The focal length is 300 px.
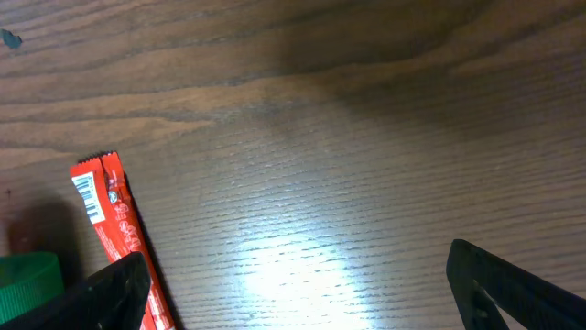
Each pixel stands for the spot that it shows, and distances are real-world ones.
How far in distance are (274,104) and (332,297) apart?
0.416ft

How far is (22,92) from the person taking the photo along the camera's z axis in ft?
0.650

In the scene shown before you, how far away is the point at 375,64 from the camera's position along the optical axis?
16.7cm

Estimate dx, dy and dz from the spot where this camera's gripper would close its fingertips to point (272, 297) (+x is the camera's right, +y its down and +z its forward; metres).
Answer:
(-0.012, 0.053, 0.099)

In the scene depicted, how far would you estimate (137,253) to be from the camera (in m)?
0.093

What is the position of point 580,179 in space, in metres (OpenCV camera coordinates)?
(0.159, 0.008, 0.162)

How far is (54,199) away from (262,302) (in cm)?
16.1

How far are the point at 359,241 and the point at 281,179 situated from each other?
6.1 cm

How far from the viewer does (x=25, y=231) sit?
212 mm

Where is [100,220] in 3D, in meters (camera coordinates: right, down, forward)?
(-0.124, 0.037, 0.193)

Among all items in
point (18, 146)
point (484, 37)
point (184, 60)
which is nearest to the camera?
point (484, 37)

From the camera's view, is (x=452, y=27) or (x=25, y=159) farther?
(x=25, y=159)

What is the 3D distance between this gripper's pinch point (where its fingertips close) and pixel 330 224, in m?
0.091

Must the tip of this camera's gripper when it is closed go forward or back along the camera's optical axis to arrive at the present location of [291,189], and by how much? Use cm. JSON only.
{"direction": "forward", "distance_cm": 8.8}

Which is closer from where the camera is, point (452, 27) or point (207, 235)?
point (452, 27)

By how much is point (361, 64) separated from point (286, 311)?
0.528 ft

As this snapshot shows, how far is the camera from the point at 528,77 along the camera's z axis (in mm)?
158

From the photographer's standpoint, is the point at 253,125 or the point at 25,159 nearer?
the point at 253,125

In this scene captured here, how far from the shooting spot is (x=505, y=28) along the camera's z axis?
15.7 centimetres

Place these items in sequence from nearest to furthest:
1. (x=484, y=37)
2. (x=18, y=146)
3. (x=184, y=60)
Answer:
(x=484, y=37) → (x=184, y=60) → (x=18, y=146)

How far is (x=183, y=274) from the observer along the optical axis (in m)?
0.200

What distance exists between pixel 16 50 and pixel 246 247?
0.200 m

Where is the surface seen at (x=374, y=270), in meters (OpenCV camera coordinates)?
(0.052, 0.066, 0.183)

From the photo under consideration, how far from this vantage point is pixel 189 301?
20.2cm

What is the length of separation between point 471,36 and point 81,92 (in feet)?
0.781

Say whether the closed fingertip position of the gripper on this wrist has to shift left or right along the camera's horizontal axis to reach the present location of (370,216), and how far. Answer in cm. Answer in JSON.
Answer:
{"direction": "right", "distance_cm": 4.8}

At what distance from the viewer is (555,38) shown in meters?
0.154
